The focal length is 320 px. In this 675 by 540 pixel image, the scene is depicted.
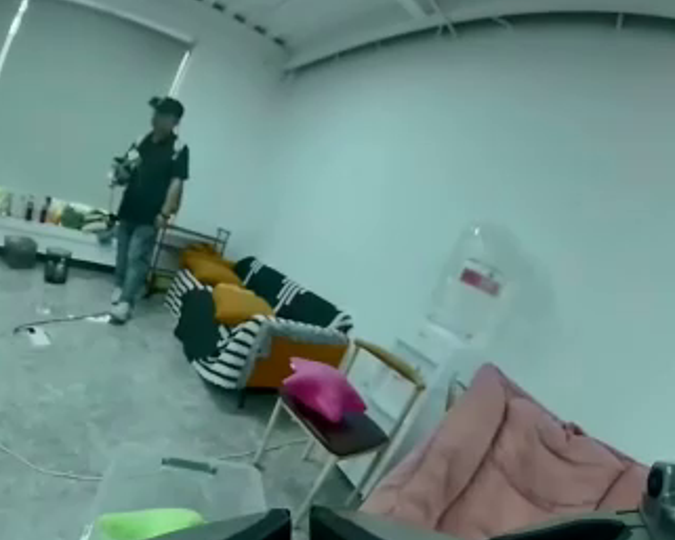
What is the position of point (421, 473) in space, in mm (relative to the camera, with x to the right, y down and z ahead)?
(201, 438, 599)

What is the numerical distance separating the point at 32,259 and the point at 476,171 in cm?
340.4

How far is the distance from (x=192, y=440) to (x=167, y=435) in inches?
4.50

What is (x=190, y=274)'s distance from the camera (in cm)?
248.0

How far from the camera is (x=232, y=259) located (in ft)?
10.816

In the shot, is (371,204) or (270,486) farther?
(371,204)

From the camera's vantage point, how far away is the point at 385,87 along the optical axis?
2.321 metres

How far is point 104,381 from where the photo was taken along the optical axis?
1234 mm

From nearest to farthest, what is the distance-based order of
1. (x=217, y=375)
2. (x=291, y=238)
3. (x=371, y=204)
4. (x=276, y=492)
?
1. (x=276, y=492)
2. (x=217, y=375)
3. (x=371, y=204)
4. (x=291, y=238)

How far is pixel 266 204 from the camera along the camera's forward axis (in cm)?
309.4

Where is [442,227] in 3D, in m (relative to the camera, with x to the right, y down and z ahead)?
(0.553, -0.231, 1.704)

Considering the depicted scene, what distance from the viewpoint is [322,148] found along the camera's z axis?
267.3cm

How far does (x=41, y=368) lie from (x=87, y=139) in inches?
97.82

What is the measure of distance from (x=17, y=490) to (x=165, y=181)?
210.3 centimetres

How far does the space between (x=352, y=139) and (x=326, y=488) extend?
91.58 inches

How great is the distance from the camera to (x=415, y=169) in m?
1.943

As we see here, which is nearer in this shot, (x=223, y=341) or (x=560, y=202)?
(x=560, y=202)

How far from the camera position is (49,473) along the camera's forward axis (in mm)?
631

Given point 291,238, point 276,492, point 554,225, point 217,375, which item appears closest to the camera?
point 276,492

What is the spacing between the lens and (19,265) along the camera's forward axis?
6.552 ft

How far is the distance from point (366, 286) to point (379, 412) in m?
0.836

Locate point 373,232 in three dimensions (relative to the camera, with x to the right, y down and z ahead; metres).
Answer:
(0.224, -0.239, 2.046)

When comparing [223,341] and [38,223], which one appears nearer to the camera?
[223,341]
